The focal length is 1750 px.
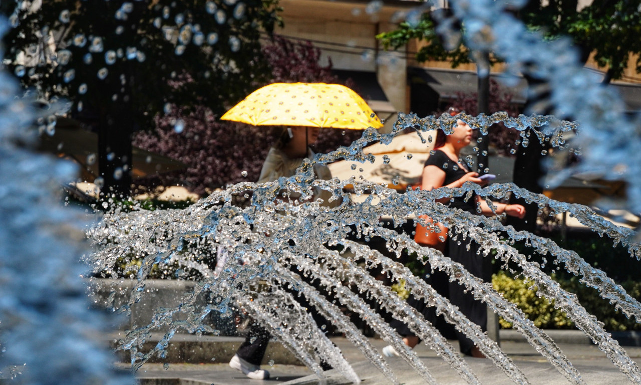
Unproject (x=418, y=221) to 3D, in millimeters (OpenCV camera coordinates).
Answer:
(538, 161, 9641)

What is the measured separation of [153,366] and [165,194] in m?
29.8

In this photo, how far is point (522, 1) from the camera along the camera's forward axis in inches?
166

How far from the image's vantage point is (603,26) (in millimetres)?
19094

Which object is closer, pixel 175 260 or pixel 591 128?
pixel 591 128

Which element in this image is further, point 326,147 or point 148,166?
point 326,147

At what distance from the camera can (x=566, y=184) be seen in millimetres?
26344

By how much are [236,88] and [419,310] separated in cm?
1516

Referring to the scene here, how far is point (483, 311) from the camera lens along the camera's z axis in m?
11.3

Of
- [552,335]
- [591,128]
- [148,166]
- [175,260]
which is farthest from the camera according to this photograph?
[148,166]

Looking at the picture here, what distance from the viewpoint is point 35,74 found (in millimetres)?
23687

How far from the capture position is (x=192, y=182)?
122 feet

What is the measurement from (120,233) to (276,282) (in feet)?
3.45

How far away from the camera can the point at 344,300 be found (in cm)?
1027

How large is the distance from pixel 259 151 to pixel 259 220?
26949 millimetres

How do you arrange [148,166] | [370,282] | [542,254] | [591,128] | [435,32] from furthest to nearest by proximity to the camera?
[148,166] > [435,32] > [370,282] > [542,254] > [591,128]

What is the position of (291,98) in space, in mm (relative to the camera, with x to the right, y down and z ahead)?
(-226, -728, 13523)

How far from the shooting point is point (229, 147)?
36187mm

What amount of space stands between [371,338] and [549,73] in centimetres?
1240

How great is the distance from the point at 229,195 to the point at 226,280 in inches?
31.0

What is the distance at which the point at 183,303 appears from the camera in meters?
7.80

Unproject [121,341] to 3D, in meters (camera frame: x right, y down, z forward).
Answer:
(-0.93, 0.70, 8.23)

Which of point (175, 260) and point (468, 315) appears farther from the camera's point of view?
point (175, 260)
